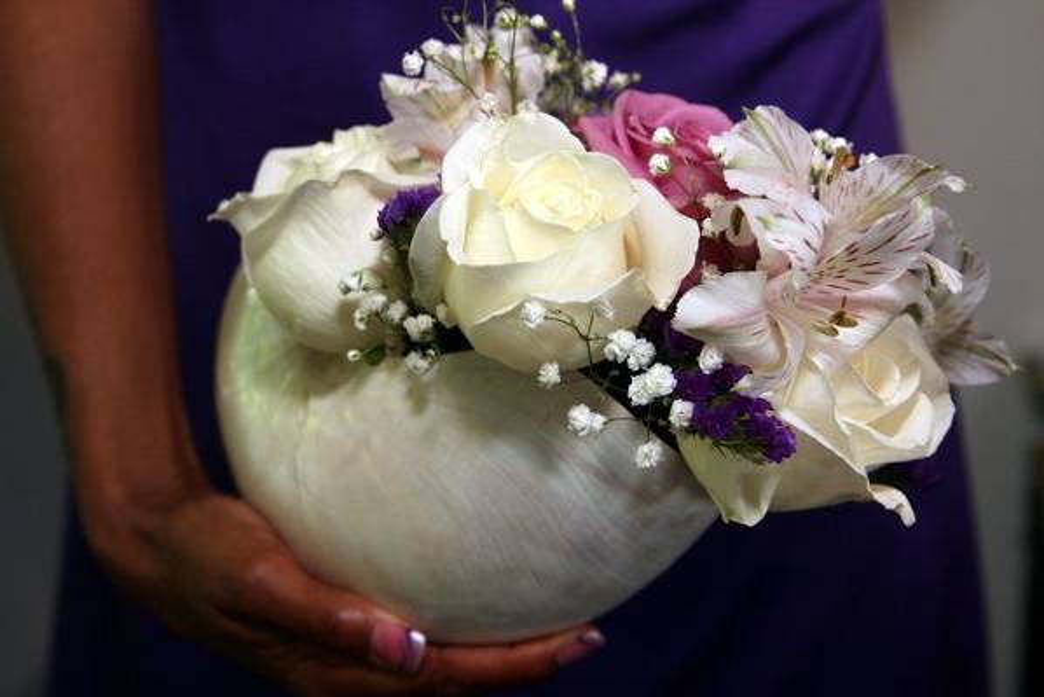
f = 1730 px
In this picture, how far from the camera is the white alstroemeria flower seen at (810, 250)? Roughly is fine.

Approximately 19 inches.

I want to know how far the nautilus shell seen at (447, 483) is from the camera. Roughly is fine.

Approximately 22 inches.

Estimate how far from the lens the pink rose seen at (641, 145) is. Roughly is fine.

Approximately 21 inches.

